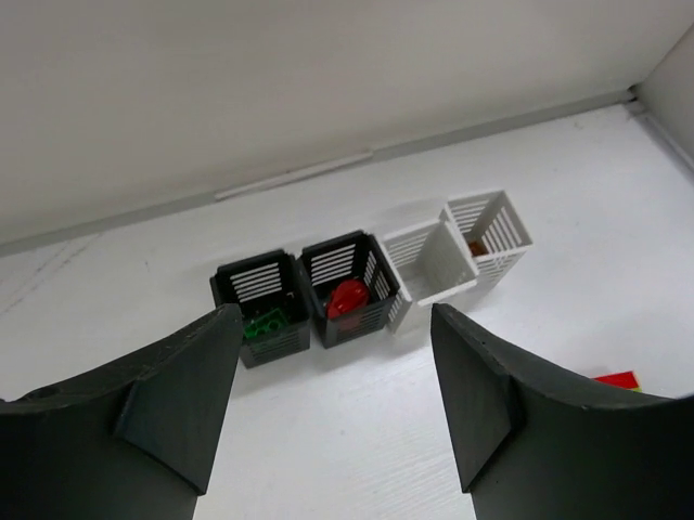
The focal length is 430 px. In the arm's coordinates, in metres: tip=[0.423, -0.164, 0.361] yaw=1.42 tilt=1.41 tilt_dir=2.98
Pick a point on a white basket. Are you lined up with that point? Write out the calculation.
White basket: pixel (485, 219)
Going straight down, the gripper lands at: (319, 442)
Gap right in the image ≈ 0.199 m
Gap up in the image ≈ 0.255 m
Image right, in the arm's axes = (cos(yaw), sin(yaw)) = (cos(1.42), sin(1.42)) = (0.150, 0.989)
Image up, in the arm's axes = (-sin(yaw), cos(yaw)) = (-0.989, 0.150)
Move = gap right * image right + gap up * image up = 0.199 * (0.150, 0.989) + 0.255 * (-0.989, 0.150) = (-0.222, 0.235) m
Goal = tip + move = (0.423, -0.164) + (-0.222, 0.235) = (0.201, 0.071) m
Distance to move = sqrt((-0.222)^2 + 0.235^2) = 0.323 m
Lined up (within 0.02 m)? 0.323 >= 0.02, so no
